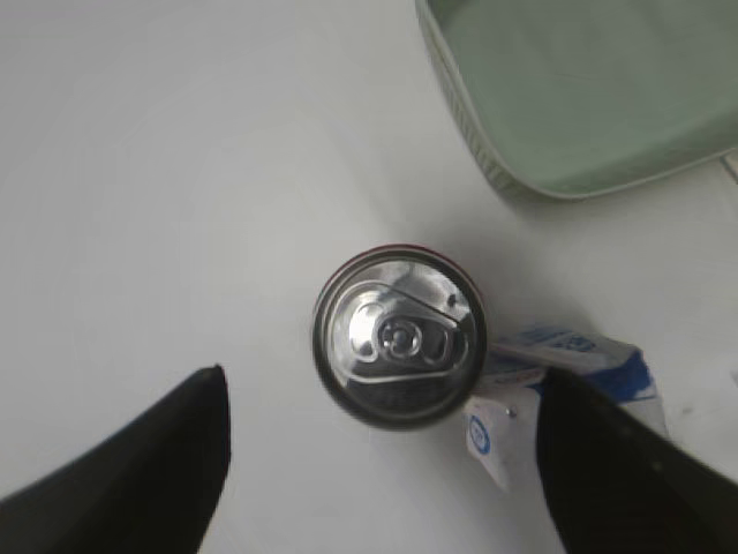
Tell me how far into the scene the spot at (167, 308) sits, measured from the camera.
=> 0.320 meters.
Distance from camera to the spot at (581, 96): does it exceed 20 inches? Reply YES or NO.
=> NO.
